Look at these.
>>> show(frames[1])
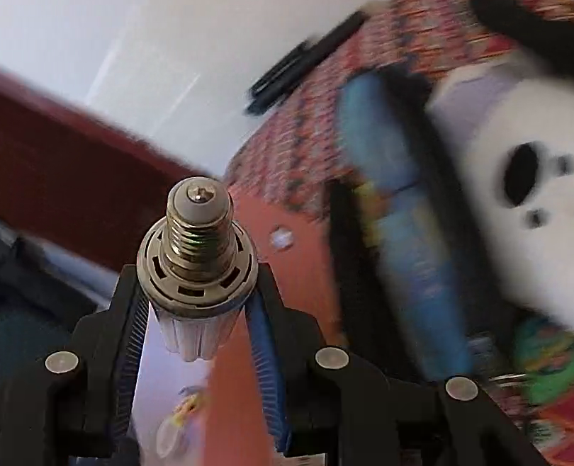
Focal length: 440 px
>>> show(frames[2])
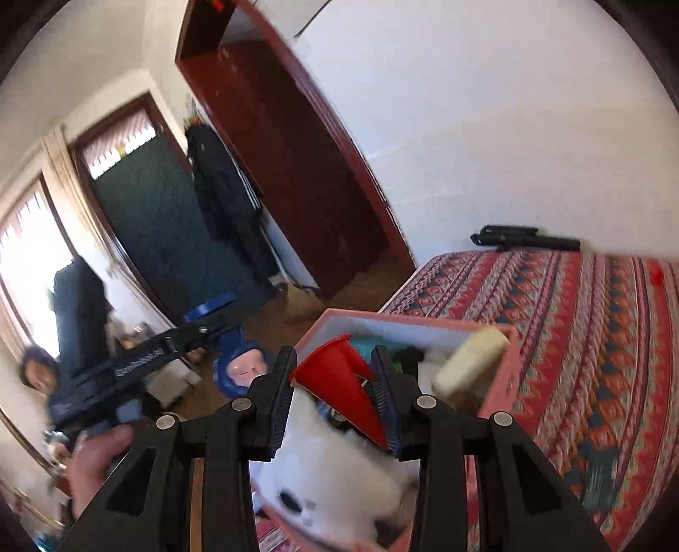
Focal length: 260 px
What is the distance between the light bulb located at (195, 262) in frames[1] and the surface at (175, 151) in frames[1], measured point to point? 1.054 meters
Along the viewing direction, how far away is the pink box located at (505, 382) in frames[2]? 0.224 meters
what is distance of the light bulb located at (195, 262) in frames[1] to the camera 0.101 meters
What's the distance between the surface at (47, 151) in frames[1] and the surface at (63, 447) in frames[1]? 2.032 meters
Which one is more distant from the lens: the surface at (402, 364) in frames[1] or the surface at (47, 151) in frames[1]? the surface at (47, 151) in frames[1]
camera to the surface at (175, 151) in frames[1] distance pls 1.097 meters
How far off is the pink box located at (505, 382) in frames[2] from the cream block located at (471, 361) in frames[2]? 0.052 meters
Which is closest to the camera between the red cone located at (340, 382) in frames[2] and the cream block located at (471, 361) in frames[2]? the red cone
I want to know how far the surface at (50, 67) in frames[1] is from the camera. 0.866 meters
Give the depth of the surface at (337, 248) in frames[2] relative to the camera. 1.907 meters
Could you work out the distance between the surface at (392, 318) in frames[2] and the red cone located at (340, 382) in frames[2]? 0.293 meters
